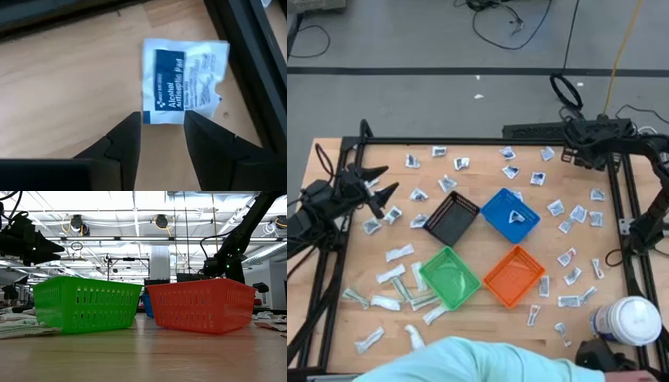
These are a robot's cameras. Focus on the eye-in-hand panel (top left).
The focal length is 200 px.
Check: the black frame rail seen at (252,65) lies to the left of the end effector? -> no
Would the hand remain short of the black frame rail seen at (252,65) following a 3 cm forward move along its axis? -> no
